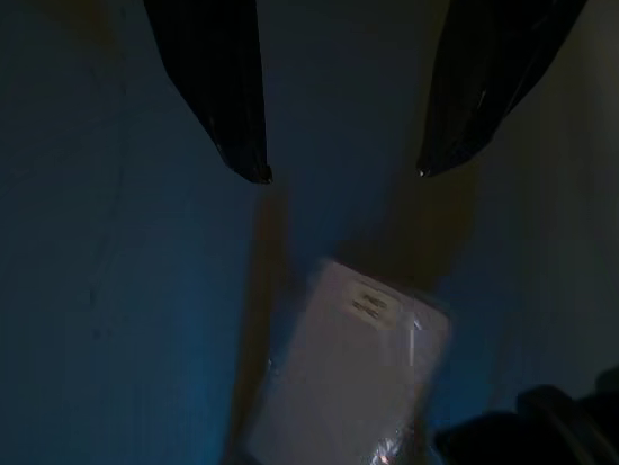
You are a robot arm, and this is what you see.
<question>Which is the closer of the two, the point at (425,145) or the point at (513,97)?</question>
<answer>The point at (513,97)</answer>
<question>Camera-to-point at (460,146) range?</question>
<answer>0.088 m</answer>
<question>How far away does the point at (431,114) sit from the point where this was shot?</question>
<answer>0.098 m</answer>
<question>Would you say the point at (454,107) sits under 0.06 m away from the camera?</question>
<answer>No</answer>
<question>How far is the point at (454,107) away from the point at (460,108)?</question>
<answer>0.003 m</answer>
